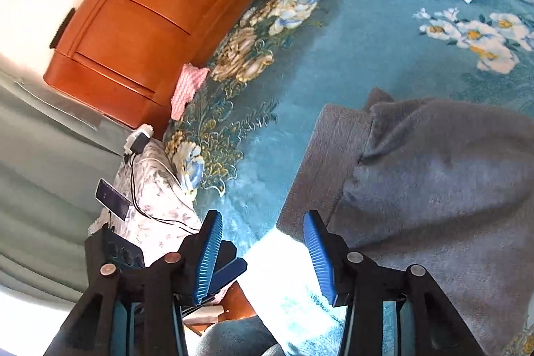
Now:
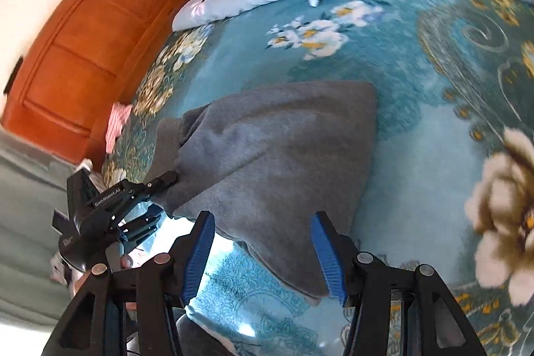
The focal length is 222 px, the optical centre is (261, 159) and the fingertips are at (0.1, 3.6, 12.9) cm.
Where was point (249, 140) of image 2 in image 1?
[480, 183]
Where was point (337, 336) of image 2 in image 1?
out of view
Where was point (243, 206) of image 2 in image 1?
[477, 281]
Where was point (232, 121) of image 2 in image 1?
[459, 148]
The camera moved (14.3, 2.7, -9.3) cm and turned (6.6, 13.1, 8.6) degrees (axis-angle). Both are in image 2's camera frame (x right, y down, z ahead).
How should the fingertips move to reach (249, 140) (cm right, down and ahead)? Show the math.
In image 1: (480, 183)
Lens distortion: too large to triangulate
Estimated depth ≈ 21.4 cm
Right of the camera = (x - centre x) * depth / focal length = (249 - 261) * 21.4 / 222 = -1.2 cm
Down from the camera = (y - centre y) * depth / focal length = (140 - 159) * 21.4 / 222 = -1.8 cm
Offset = (right, down, depth) - fingertips = (-1.2, -1.8, 21.4) - (0.1, 3.6, 12.9) = (-1.3, -5.4, 8.5) cm
Between the fingers? no
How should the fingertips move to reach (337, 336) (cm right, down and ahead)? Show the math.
In image 1: out of view, so can't triangulate
Estimated depth ≈ 15.7 cm
Right of the camera ≈ 7.6 cm
Down from the camera ≈ 17.6 cm
Offset = (right, down, depth) - fingertips = (7.6, 17.6, 15.7) - (0.1, 3.6, 12.9) = (7.5, 14.0, 2.8) cm
Between the fingers? no
